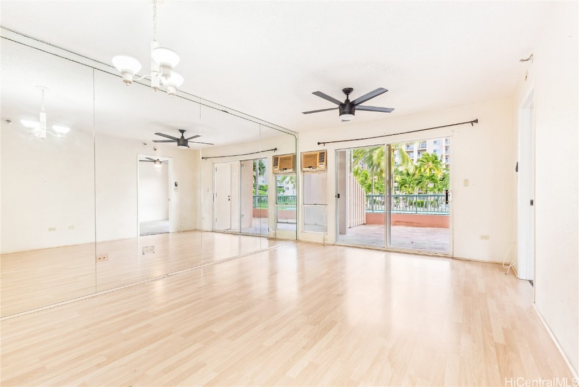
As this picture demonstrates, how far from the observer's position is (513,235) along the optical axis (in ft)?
13.1

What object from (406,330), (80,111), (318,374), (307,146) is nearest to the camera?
(318,374)

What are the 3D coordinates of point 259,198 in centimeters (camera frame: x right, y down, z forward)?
(-70, 10, 580)

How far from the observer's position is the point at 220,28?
2377 millimetres

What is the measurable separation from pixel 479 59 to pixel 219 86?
3.32 m

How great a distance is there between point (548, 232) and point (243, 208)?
15.5ft

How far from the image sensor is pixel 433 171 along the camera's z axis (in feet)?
28.8

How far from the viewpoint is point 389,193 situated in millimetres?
5227

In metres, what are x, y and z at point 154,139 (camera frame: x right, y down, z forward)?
(-2.10, -0.84, 3.92)

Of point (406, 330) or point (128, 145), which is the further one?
point (128, 145)

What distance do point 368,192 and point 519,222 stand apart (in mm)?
5856

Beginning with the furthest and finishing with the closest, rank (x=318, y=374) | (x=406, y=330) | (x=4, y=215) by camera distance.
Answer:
(x=4, y=215) > (x=406, y=330) > (x=318, y=374)

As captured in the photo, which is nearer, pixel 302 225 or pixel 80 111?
pixel 80 111

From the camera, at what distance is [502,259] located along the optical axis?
165 inches

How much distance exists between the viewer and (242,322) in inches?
90.2

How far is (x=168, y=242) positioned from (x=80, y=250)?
46.9 inches

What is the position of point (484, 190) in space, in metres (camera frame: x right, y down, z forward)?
(3.37, -0.06, 4.36)

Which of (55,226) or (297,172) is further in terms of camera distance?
(297,172)

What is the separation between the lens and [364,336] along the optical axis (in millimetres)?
2031

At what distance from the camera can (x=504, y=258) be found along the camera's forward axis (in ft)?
13.6

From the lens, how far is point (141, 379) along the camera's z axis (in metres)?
1.54

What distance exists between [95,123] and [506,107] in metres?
6.08

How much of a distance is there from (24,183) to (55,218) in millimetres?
463
